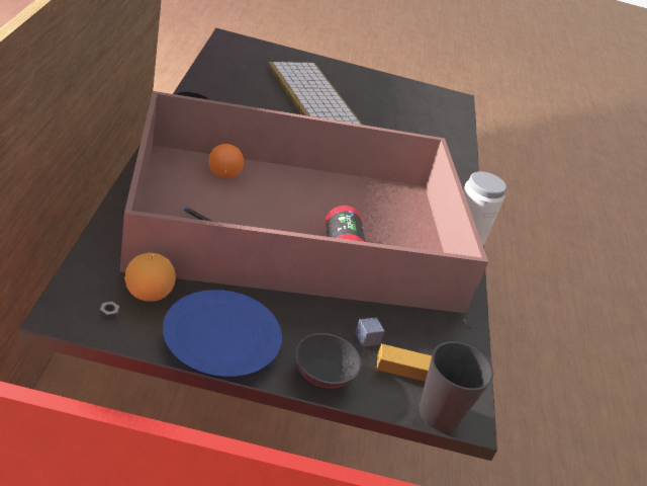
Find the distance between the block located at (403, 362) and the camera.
~1.20 m
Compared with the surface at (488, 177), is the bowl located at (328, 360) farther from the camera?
No
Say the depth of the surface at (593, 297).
~2.59 m
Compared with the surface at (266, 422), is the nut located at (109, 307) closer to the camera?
Yes
